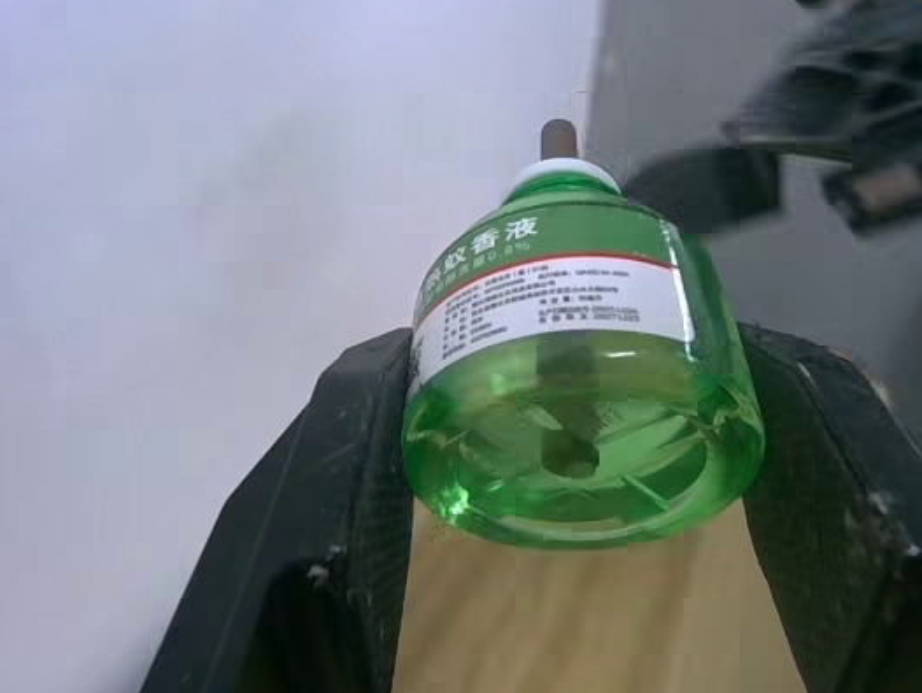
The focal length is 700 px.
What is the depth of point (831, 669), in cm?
6.6
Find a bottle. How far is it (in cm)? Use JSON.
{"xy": [579, 378], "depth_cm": 6.9}
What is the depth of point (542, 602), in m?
0.335
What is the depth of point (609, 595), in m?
0.340
